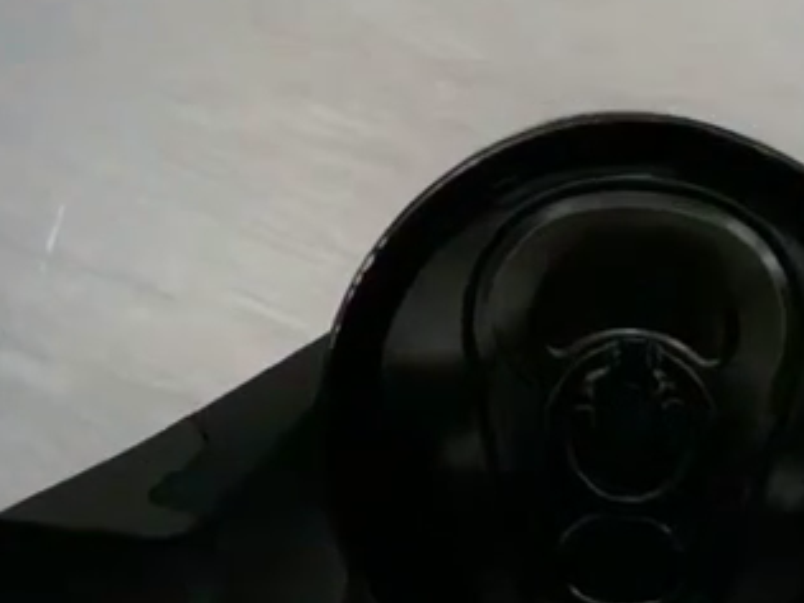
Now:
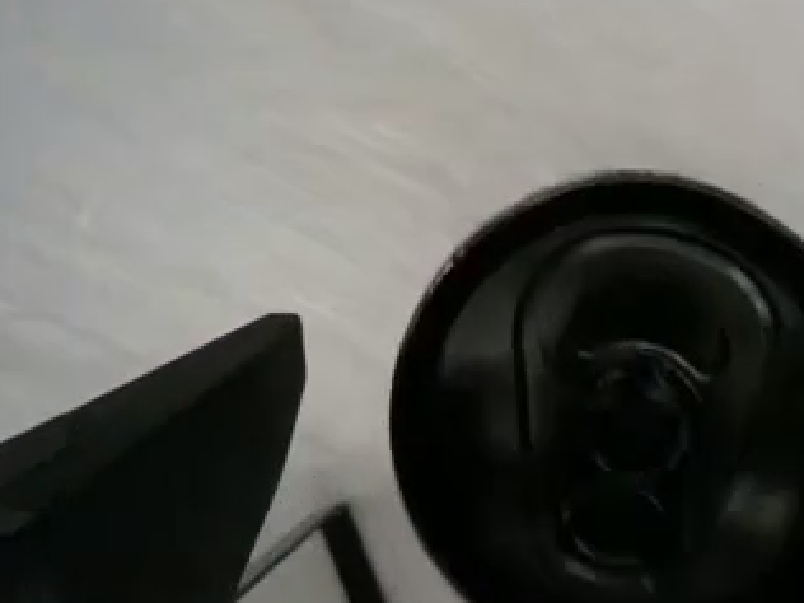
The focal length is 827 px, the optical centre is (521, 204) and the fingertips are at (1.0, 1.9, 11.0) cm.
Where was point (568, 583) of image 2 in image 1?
out of view
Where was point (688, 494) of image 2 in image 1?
[708, 519]
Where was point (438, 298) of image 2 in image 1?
[367, 291]
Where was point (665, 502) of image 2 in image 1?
[680, 531]
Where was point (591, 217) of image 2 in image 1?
[548, 176]
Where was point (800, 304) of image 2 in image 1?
out of view
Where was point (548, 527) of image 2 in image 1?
[532, 572]
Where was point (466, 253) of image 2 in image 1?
[396, 235]
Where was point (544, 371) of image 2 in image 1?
[507, 375]
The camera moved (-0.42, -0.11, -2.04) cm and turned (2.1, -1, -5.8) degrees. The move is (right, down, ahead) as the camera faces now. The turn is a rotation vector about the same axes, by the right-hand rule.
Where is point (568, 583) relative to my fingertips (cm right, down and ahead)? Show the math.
Same point in image 1: out of view, so can't triangulate
Estimated depth ≈ 9.0 cm
Right of the camera = (x − centre x) × depth / focal length = (568 − 521) × 9.0 / 827 = 0.5 cm
Down from the camera = (y − centre y) × depth / focal length = (583 − 204) × 9.0 / 827 = 4.1 cm
Offset = (right, down, depth) − fingertips = (0.5, 4.1, 9.0) − (1.0, 1.9, 11.0) = (-0.5, 2.2, -2.0) cm
Would closing now pinch that exact spot? maybe
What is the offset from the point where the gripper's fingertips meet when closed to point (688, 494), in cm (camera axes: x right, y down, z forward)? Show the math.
Same point in image 1: (708, 519)
Lens distortion: small
With the camera's turn undone = (708, 519) rotated by (-2.1, 1, 5.8) degrees = (691, 574)
Disparity in y = 574 − 494 = 80 px
Pixels from centre = 574 − 204 = 370 px
Depth = (focal length × move down − pixels from centre × move ahead) / disparity = (827 × (-0.11) − 370 × (-2.04)) / 80 = (-90.97 − (-754.8)) / 80 = 663.83 / 80 = 8.3 cm
Right of the camera = (x − centre x) × depth / focal length = (688 − 521) × 8.3 / 827 = 1.7 cm
Down from the camera = (y − centre y) × depth / focal length = (494 − 204) × 8.3 / 827 = 2.9 cm
Offset = (right, down, depth) − fingertips = (1.7, 2.9, 8.3) − (1.0, 1.9, 11.0) = (0.7, 1.0, -2.7) cm
Would closing now pinch that exact spot? maybe
